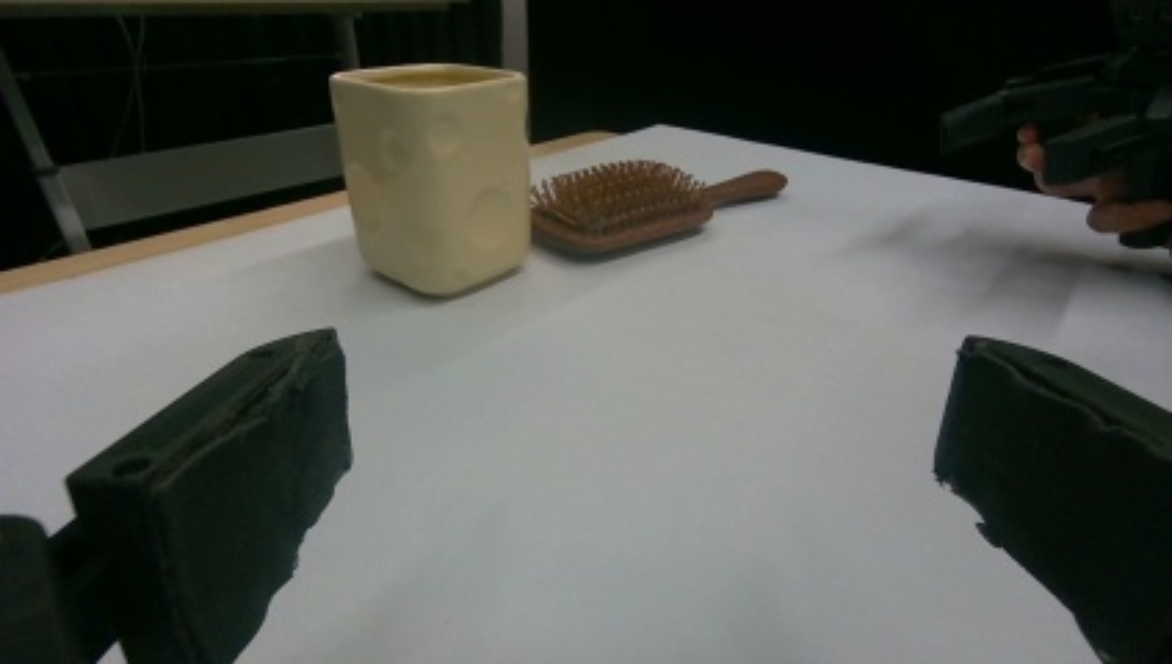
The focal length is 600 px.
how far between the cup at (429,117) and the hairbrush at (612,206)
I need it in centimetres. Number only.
14.4
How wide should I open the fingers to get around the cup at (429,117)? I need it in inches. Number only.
3.9
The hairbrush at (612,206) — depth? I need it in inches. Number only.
15.3
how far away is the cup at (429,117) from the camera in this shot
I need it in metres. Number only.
0.278
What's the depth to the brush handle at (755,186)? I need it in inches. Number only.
19.0
